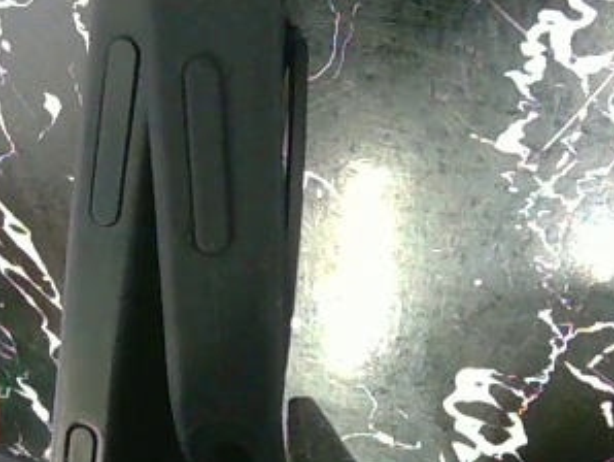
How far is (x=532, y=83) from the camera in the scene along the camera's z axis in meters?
0.16

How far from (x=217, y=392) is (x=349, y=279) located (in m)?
0.13

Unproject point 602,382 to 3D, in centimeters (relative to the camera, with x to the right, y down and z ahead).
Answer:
(7.5, 3.9, 20.6)

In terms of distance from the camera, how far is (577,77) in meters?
0.15

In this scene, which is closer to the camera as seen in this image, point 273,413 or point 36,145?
point 273,413

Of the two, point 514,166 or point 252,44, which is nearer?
point 252,44

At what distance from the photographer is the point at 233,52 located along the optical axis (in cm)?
7.1

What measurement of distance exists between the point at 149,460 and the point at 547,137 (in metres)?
0.11

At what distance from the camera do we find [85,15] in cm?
18.6

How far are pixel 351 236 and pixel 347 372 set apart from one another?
0.06 metres

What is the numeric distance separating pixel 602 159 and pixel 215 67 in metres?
0.11

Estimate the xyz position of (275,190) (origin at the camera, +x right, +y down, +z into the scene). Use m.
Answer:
(-0.003, -0.004, 0.076)

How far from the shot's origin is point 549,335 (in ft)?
0.66

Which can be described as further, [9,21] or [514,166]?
[9,21]

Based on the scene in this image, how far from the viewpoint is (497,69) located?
15.7 cm

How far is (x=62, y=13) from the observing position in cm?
18.9

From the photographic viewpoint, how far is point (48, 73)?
0.20m
